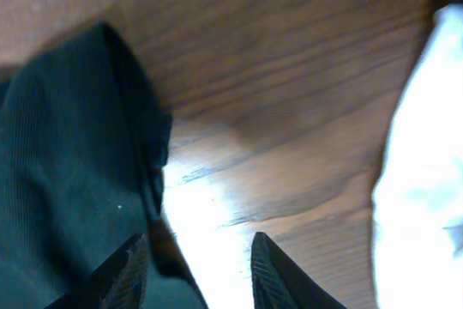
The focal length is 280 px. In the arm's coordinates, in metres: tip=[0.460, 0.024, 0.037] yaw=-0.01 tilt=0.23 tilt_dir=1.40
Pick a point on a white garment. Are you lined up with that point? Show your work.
White garment: at (425, 189)
Where the gripper would land: (195, 204)
Offset right in the picture: about 0.110 m
Offset up in the picture: about 0.011 m
Picture right, in the arm's axes = (cos(yaw), sin(yaw)) = (cos(-0.01), sin(-0.01)) = (1.000, -0.010)
Picture up, in the arm's axes = (-sin(yaw), cos(yaw)) = (0.010, 1.000)
Move = offset right * picture right + offset up * picture up = 0.110 * (1.000, -0.010) + 0.011 * (0.010, 1.000) = (0.110, 0.010) m
Goal = tip + move = (0.460, 0.024) + (0.110, 0.010) = (0.570, 0.034) m
Length of the move = sqrt(0.110^2 + 0.010^2) = 0.110 m
Lined up (within 0.02 m)? 0.110 >= 0.02, so no
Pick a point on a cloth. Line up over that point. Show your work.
Cloth: at (48, 142)
Where the gripper would land: (195, 204)
Offset right in the picture: about -0.064 m
Offset up in the picture: about 0.033 m
Picture right, in the arm's axes = (cos(yaw), sin(yaw)) = (cos(-0.01), sin(-0.01)) = (1.000, -0.010)
Picture up, in the arm's axes = (-sin(yaw), cos(yaw)) = (0.010, 1.000)
Move = offset right * picture right + offset up * picture up = -0.064 * (1.000, -0.010) + 0.033 * (0.010, 1.000) = (-0.064, 0.034) m
Goal = tip + move = (0.460, 0.024) + (-0.064, 0.034) = (0.396, 0.058) m
Length of the move = sqrt((-0.064)^2 + 0.034^2) = 0.072 m
Lined up before moving (within 0.02 m)? 0.072 >= 0.02, so no
